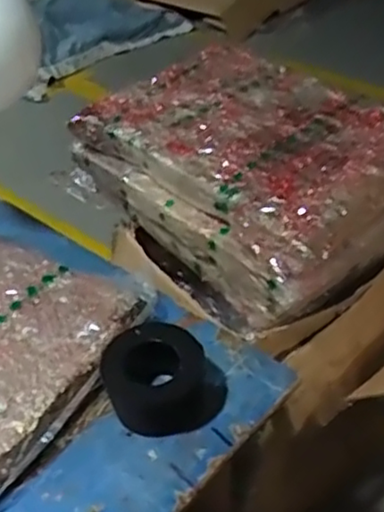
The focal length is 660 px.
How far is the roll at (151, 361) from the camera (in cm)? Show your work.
Endpoints: (102, 378), (226, 379)
True span ≈ 14.2 cm
Span in pixels = √((226 - 102)² + (379 - 378)²) = 124 px
Distance = focal length · true span / span in pixels = 660 · 14.2 / 124 = 75.6 cm
